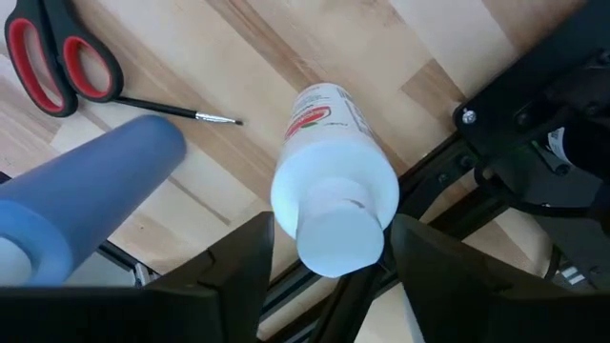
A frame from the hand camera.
(1) Is the spot at [219, 56] set back farther from the camera than the spot at [559, 281]? Answer yes or no.
Solution: no
(2) How far off is the spot at [442, 175] from the spot at [219, 56] in inches? Use a full sentence.
Solution: The vector from the spot at [219, 56] to the spot at [442, 175] has a length of 7.4 inches.
(3) For this image, determine the depth of the spot at [442, 175]. Measure in inches. Use a full sentence.
Solution: The spot at [442, 175] is at a depth of 9.2 inches.
(4) Judging by depth only, is the spot at [30, 144] nearer to the viewer than the spot at [524, 128]? Answer yes or no.
Solution: no
(5) If I drew a straight line from the spot at [559, 281] to the spot at [524, 128], how long would it be in inches? Use a full sentence.
Solution: The direct distance between the spot at [559, 281] and the spot at [524, 128] works out to 7.1 inches.
(6) Work out how far the spot at [234, 114] is from the camera's viewpoint. Measure in inches. Use a full sentence.
Solution: In camera coordinates, the spot at [234, 114] has a depth of 9.6 inches.
